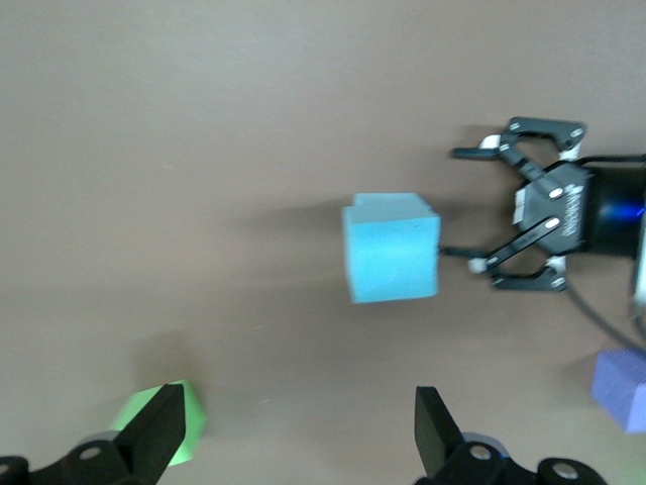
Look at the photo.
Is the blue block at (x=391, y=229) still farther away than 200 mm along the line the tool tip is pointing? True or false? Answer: False
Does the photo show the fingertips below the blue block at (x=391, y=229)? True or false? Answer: True
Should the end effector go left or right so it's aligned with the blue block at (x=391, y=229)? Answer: right
